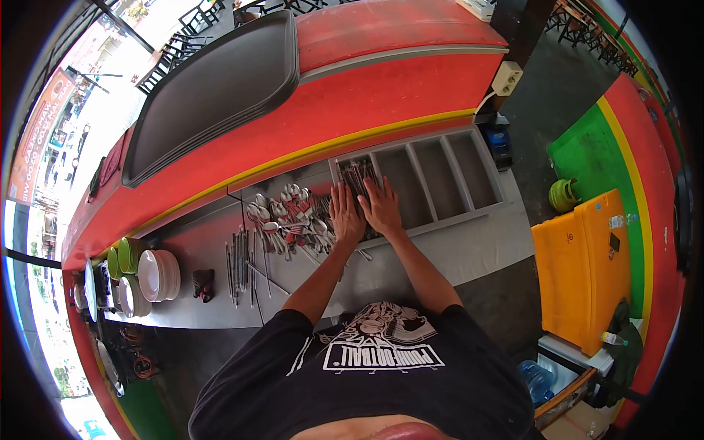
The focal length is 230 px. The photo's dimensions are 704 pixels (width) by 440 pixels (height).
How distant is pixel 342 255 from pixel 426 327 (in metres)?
0.25

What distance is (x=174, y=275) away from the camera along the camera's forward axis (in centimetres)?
72.3

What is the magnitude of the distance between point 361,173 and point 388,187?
0.09 m

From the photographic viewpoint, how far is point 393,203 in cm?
59.0

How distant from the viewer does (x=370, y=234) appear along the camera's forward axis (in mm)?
611

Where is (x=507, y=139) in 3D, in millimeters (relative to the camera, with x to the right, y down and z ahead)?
(530, -274, 582)

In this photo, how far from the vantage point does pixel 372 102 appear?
1.665 ft

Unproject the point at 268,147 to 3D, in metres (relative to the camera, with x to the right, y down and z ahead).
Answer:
(-0.235, -0.213, 0.600)

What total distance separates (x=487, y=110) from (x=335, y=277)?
71.8cm

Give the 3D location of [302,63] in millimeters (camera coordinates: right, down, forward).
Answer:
(-94, -314, 362)

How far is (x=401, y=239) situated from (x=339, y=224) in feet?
0.54

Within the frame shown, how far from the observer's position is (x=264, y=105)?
0.30 metres

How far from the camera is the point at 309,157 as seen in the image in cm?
66.0

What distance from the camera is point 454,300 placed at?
399 mm

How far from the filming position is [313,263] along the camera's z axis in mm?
710

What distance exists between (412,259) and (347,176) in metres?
0.30

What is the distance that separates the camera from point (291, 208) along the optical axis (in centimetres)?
69.8
